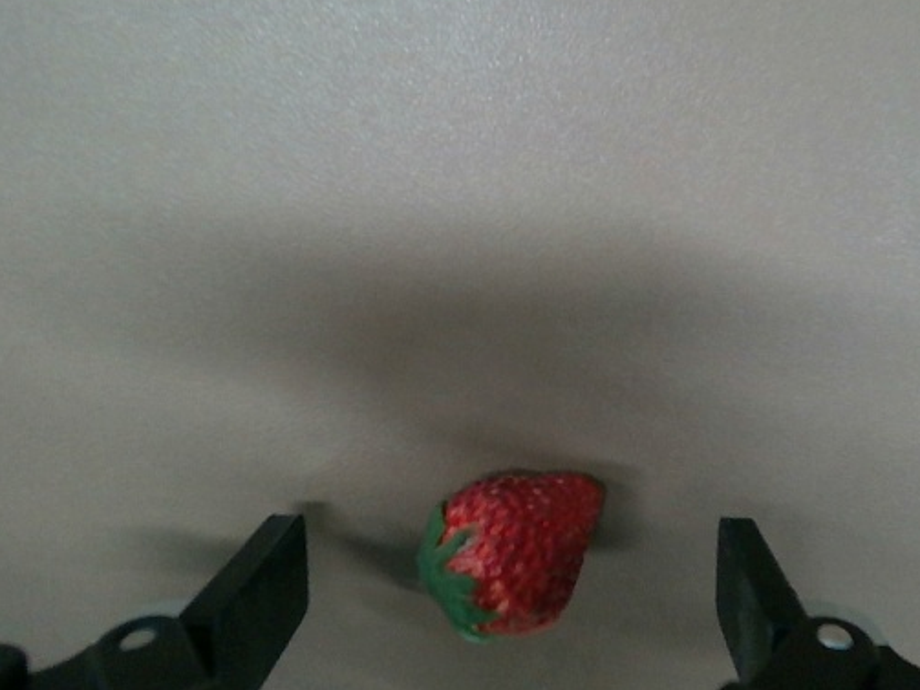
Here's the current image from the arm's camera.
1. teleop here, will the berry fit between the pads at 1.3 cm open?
No
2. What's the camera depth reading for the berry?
13.7 cm
